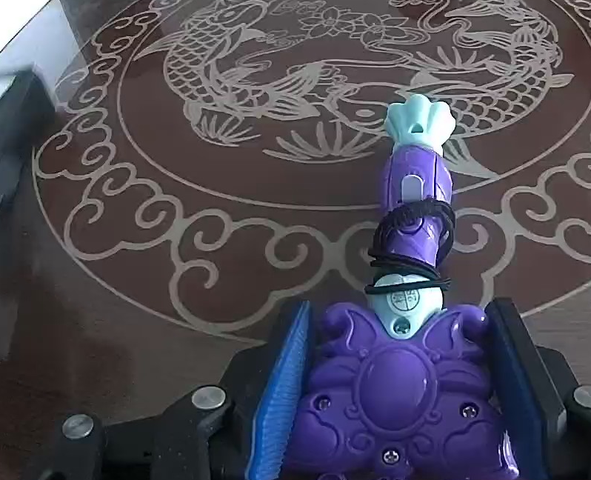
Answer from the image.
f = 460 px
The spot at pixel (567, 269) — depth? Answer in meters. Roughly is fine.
0.13 m.
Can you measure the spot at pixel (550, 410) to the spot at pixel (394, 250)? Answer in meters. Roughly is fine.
0.06 m.
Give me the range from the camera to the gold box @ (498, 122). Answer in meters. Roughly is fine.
No gold box in view.
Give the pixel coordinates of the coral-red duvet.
Not found.
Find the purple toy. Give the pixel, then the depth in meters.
(398, 390), 0.09 m
